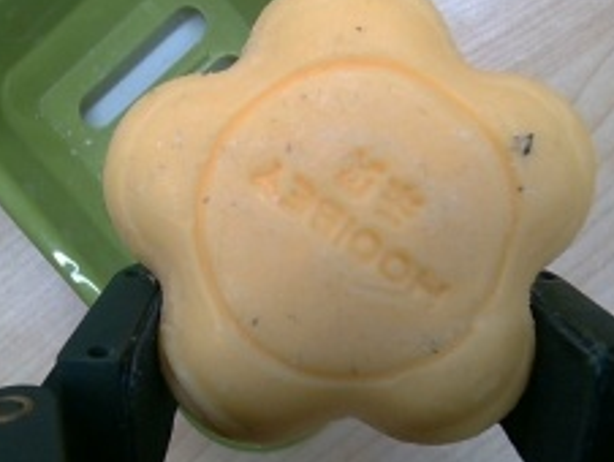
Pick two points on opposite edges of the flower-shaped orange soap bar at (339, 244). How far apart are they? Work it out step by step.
Actual span ≈ 6.0 cm
Edges: (169, 373), (544, 90)
Span in pixels = √((544 - 169)² + (373 - 90)²) = 470 px
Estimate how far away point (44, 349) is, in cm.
17.6
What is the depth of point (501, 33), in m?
0.162
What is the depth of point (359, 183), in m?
0.067
